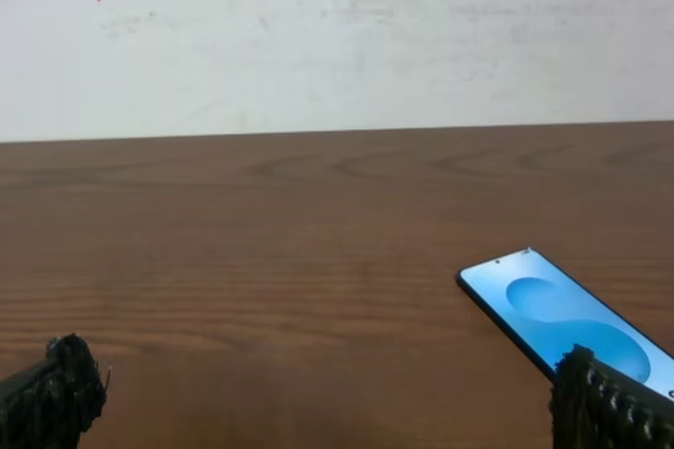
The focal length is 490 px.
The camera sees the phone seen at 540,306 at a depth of 33.4 centimeters.
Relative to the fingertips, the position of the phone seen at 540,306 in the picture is higher.
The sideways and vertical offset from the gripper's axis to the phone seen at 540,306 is 14.7 centimeters right and 13.5 centimeters down.
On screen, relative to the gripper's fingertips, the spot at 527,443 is lower.
